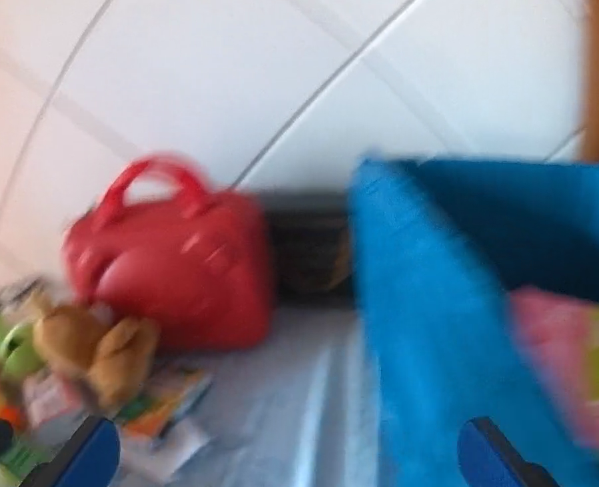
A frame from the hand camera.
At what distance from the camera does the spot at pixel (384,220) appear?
0.333 m
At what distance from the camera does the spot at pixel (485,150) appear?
0.694 m
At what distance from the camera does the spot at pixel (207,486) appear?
0.381 m
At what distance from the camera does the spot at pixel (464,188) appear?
0.470 m
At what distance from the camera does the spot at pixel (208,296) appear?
0.514 m
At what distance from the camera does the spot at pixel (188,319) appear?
0.527 m
